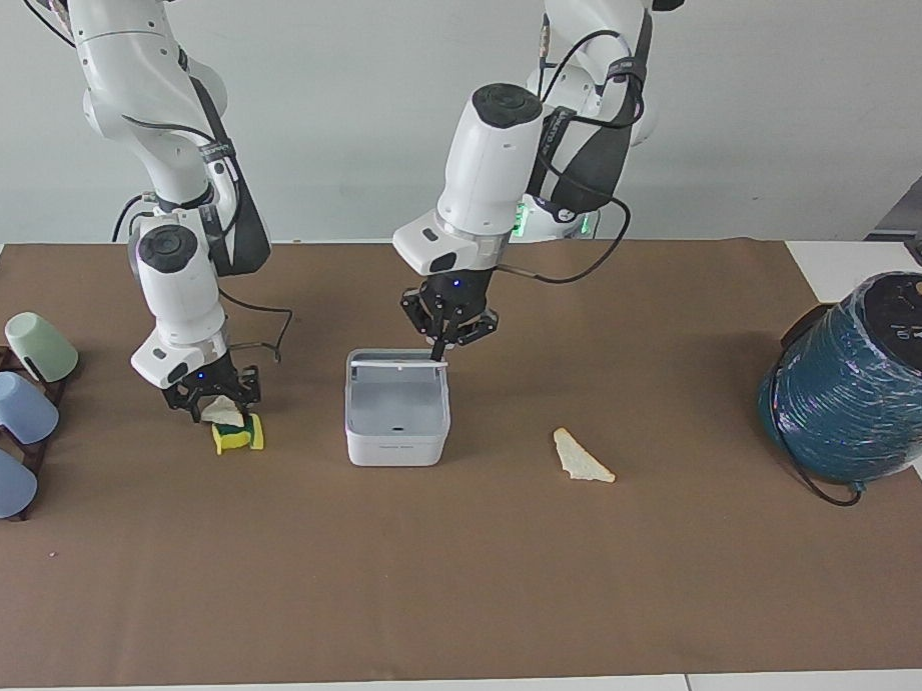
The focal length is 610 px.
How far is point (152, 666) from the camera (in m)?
0.786
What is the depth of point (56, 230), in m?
1.997
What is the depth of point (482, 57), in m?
1.594
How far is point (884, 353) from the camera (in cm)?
79.2
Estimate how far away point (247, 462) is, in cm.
95.6
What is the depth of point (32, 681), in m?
0.775
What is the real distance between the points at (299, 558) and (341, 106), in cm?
127.8
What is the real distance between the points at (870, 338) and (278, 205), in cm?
157.1
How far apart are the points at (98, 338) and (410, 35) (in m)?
1.067
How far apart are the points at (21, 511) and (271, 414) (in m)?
0.383
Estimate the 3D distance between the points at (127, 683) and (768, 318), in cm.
121.0
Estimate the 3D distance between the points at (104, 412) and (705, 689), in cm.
95.1
